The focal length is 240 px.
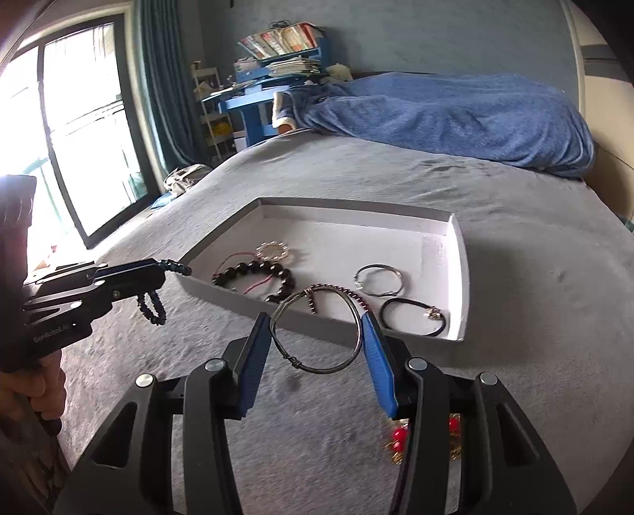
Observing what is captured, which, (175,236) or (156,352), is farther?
(175,236)

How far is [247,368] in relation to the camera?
0.260 ft

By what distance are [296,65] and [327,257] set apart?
1.260 metres

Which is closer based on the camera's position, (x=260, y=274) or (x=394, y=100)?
(x=260, y=274)

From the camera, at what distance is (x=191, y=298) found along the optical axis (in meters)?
0.257

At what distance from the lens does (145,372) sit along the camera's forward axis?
175 mm

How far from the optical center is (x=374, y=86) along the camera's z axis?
96.1 centimetres

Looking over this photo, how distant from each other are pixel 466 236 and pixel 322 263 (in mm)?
209

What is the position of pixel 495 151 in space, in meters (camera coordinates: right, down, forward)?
(0.626, -0.372, 0.602)

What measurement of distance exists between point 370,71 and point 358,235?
163.7 cm

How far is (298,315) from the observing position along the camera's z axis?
18.5 cm

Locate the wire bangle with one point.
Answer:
(317, 331)

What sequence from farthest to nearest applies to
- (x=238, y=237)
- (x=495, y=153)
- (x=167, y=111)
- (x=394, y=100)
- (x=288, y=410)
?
(x=167, y=111)
(x=394, y=100)
(x=495, y=153)
(x=238, y=237)
(x=288, y=410)

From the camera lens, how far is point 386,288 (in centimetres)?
23.2

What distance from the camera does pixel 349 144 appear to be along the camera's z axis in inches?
31.34

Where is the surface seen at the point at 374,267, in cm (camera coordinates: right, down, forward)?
(6.6, 0.9, 25.8)

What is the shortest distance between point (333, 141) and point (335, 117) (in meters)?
0.149

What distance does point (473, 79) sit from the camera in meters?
0.714
